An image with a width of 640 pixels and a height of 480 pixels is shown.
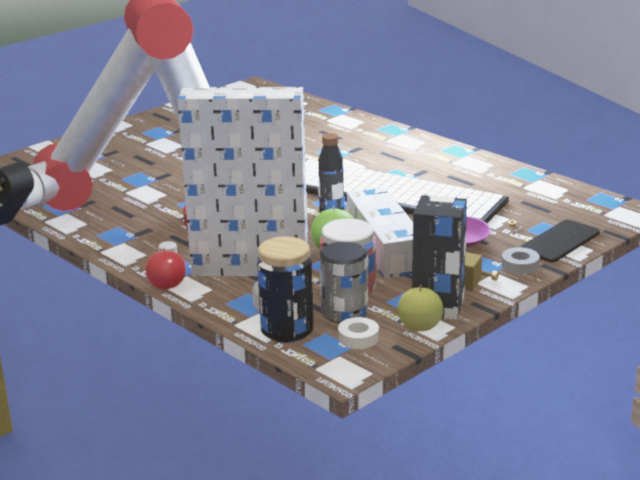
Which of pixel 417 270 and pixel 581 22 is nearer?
pixel 417 270

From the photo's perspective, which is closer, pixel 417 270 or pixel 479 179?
pixel 417 270

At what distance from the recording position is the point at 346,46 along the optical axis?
20.642 ft

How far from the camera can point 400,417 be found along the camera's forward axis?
320.3cm

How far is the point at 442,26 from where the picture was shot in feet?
21.62

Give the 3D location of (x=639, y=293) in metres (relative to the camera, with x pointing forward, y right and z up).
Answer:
(3.792, 1.025, -0.172)

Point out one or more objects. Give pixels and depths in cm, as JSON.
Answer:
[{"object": "jar", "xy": [285, 289], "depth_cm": 174.1}, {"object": "phone", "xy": [561, 240], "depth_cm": 206.0}]

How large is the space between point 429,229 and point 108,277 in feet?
1.91

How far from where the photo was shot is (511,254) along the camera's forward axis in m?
1.99

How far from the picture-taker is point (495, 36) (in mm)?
6221

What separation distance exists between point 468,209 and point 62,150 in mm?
743

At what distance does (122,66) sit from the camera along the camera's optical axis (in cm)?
200.2

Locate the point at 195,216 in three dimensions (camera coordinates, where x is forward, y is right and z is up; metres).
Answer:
(1.940, -0.204, 0.039)

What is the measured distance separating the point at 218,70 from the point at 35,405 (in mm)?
2995

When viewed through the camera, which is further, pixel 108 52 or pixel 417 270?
pixel 108 52

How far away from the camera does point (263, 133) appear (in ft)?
6.13

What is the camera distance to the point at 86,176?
2150mm

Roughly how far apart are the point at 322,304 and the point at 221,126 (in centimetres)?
32.3
